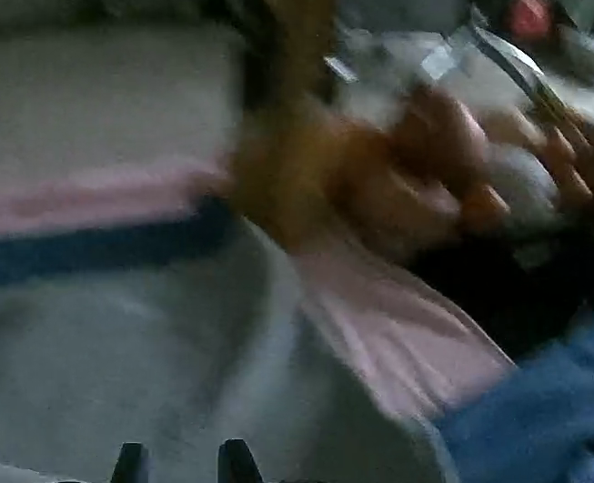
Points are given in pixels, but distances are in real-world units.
* **point (535, 37) distance from point (252, 61):** 260.7 centimeters
* **range offset point (15, 214) behind point (85, 448):** 17.8 centimeters
* **larger camera distance the pink cloth at pixel (377, 312) or point (225, 25):** Point (225, 25)
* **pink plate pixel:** Pink plate not found
